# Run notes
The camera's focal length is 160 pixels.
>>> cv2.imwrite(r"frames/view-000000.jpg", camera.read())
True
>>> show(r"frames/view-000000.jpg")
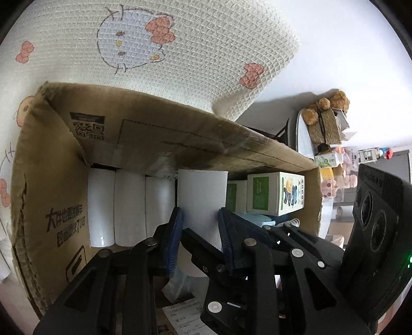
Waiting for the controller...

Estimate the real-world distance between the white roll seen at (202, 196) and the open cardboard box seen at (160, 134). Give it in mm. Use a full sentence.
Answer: Measured point to point, the white roll seen at (202, 196) and the open cardboard box seen at (160, 134) are 52 mm apart.
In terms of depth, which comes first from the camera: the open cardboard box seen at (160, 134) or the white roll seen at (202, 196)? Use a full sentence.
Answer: In the comparison between the open cardboard box seen at (160, 134) and the white roll seen at (202, 196), the closer to the camera is the open cardboard box.
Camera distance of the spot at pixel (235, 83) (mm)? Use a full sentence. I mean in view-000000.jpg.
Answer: The spot at pixel (235, 83) sits 246 mm from the camera.
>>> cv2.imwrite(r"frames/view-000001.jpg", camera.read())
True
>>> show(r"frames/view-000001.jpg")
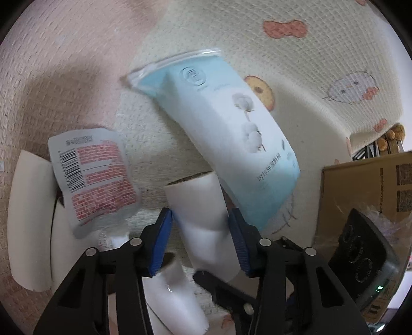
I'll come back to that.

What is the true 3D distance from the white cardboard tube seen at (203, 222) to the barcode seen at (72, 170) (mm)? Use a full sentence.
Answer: The barcode seen at (72, 170) lies at a distance from the white cardboard tube seen at (203, 222) of about 94 mm.
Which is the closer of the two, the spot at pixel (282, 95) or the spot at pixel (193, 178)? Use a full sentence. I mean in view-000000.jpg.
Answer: Checking the spot at pixel (282, 95) against the spot at pixel (193, 178), the one with less depth is the spot at pixel (193, 178).
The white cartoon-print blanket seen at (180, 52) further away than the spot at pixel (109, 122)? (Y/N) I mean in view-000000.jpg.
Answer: Y
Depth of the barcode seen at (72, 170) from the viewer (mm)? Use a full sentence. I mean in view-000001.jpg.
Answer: Looking through the camera, the barcode seen at (72, 170) is about 73 mm away.
